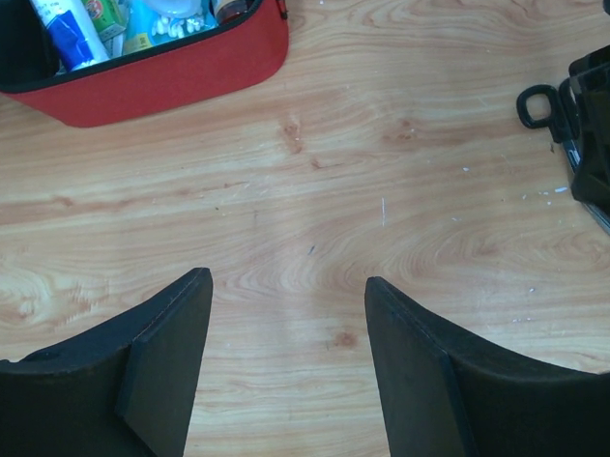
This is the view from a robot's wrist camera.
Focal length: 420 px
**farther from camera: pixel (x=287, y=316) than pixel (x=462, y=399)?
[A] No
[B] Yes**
B

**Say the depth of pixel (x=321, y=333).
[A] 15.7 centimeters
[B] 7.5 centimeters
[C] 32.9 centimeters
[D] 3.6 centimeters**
C

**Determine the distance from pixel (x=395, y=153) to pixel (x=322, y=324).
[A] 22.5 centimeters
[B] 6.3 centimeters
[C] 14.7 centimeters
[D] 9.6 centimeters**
C

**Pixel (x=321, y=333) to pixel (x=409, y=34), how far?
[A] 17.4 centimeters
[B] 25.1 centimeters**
B

